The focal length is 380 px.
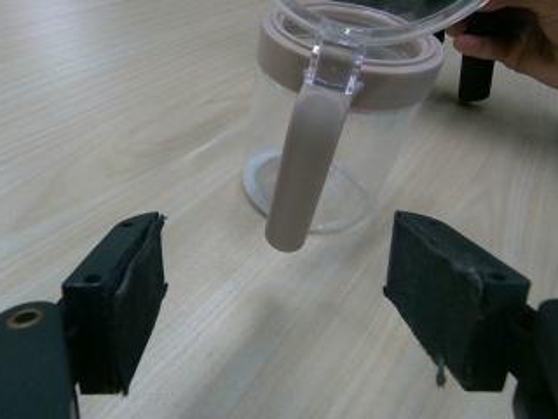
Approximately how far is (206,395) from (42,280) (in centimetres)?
8.7

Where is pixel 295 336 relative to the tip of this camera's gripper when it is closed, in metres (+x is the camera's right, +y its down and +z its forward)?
(0.006, 0.047, 0.047)

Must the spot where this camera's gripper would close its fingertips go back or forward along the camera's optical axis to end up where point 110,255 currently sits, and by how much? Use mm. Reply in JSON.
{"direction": "back", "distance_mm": 41}

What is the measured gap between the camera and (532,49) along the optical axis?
29.2 cm

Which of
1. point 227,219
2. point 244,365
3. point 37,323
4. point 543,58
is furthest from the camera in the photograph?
point 543,58

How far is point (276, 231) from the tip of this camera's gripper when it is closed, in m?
0.043

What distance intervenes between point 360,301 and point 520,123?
0.257 metres

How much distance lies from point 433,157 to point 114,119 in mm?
224

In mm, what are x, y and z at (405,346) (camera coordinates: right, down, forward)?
(54, 59, 167)

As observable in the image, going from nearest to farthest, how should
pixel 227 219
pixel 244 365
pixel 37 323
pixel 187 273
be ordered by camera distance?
pixel 37 323 → pixel 244 365 → pixel 187 273 → pixel 227 219

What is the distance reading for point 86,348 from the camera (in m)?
0.065

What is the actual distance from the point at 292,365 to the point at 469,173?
0.194 metres

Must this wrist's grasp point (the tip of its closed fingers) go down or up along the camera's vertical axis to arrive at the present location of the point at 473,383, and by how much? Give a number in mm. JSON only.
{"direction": "down", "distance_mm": 27}

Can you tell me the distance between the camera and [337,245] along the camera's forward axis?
202 mm

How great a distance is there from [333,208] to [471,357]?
0.400ft

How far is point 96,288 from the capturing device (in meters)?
0.063

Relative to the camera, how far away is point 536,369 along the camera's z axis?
6.6cm

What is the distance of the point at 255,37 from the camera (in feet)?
1.267

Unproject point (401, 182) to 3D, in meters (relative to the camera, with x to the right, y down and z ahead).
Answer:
(0.078, -0.017, 0.250)

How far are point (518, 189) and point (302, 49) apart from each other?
7.87 inches

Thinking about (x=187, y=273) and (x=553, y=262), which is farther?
(x=553, y=262)

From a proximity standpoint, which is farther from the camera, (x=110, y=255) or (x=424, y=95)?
(x=424, y=95)

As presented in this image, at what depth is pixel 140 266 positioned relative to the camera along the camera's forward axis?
78 mm

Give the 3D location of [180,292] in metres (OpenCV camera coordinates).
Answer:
(-0.044, 0.037, 0.165)

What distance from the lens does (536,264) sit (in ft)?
0.712

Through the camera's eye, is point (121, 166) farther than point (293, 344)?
Yes

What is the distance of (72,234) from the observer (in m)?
0.175
